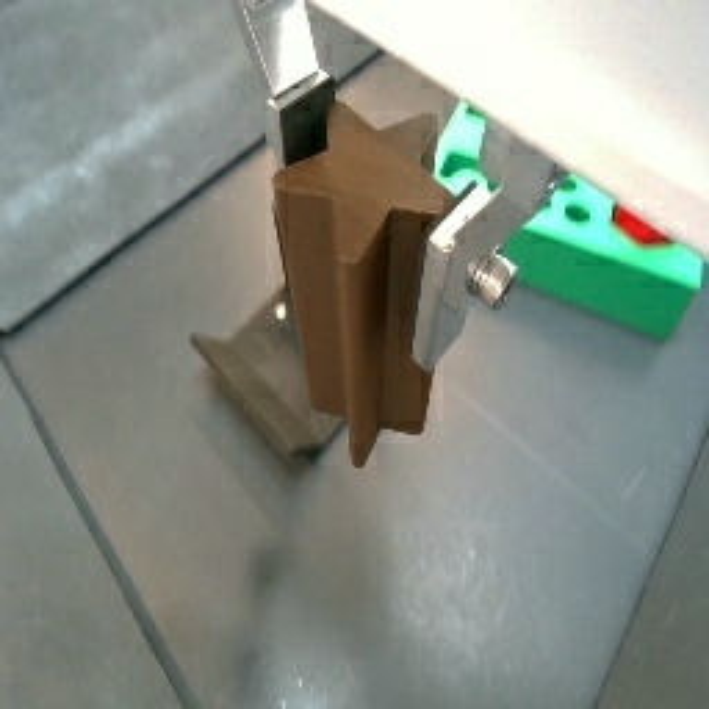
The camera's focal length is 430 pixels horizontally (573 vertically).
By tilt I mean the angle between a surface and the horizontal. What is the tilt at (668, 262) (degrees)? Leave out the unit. 4
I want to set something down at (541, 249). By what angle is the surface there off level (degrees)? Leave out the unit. 89
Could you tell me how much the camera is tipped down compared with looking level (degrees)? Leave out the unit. 52
